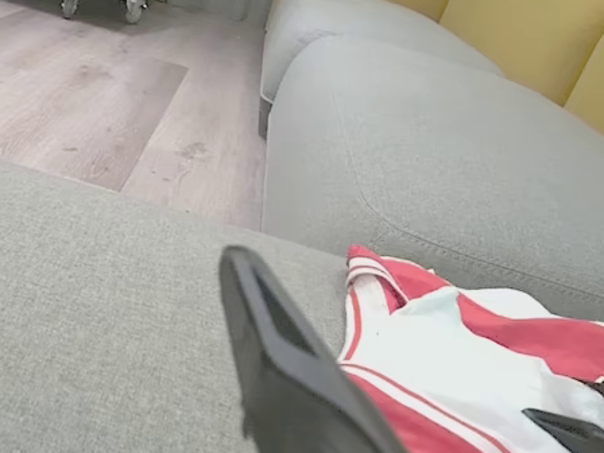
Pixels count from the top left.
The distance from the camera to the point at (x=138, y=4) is 2571 mm.
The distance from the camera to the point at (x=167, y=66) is 2272 mm.
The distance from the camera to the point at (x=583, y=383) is 365 mm.
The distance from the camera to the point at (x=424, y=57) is 1470 mm.
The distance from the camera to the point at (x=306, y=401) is 80 mm.
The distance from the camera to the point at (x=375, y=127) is 928 mm.
